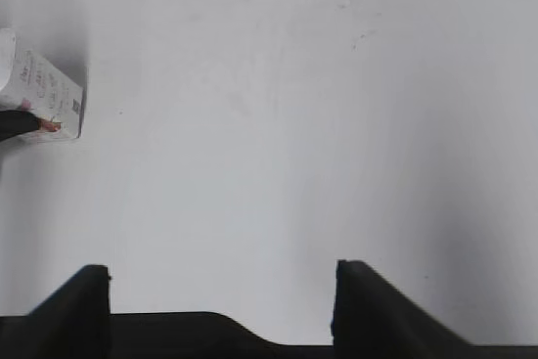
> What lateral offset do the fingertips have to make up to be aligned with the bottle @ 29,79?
Approximately 0.142 m left.
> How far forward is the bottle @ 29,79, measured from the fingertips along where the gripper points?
0.278 m forward.
